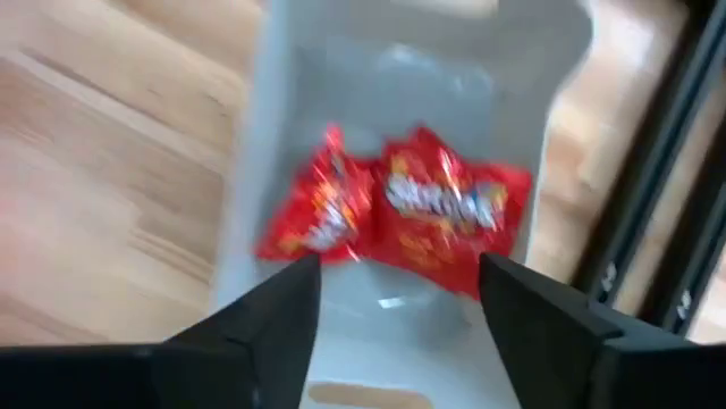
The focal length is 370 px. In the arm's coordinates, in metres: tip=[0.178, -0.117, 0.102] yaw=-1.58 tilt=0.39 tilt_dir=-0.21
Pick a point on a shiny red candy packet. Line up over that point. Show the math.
Shiny red candy packet: at (319, 225)
Going straight down, the gripper lands at: (376, 241)
Gap right in the image ≈ -0.028 m
Gap up in the image ≈ 0.010 m
Image right, in the arm's axes = (cos(yaw), sin(yaw)) = (cos(-1.58), sin(-1.58)) = (-0.009, -1.000)
Image up, in the arm's axes = (-sin(yaw), cos(yaw)) = (1.000, -0.009)
Move = gap right × image right + gap up × image up = -0.028 × (-0.009, -1.000) + 0.010 × (1.000, -0.009) = (0.010, 0.028) m
New position = tip + move = (0.178, -0.117) + (0.010, 0.028) = (0.188, -0.089) m
Distance to move = √(0.010² + 0.028²) = 0.030 m
Lined up before the move (within 0.02 m)? 0.030 ≥ 0.02, so no
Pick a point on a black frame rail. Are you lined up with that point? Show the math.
Black frame rail: at (697, 58)
Going straight down, the gripper lands at: (376, 241)
Gap right in the image ≈ 0.210 m
Gap up in the image ≈ 0.116 m
Image right, in the arm's axes = (cos(yaw), sin(yaw)) = (cos(-1.58), sin(-1.58)) = (-0.009, -1.000)
Image up, in the arm's axes = (-sin(yaw), cos(yaw)) = (1.000, -0.009)
Move = gap right × image right + gap up × image up = 0.210 × (-0.009, -1.000) + 0.116 × (1.000, -0.009) = (0.114, -0.211) m
New position = tip + move = (0.178, -0.117) + (0.114, -0.211) = (0.292, -0.328) m
Distance to move = √(0.114² + (-0.211)²) = 0.240 m
Lined up (within 0.02 m)? 0.240 ≥ 0.02, so no
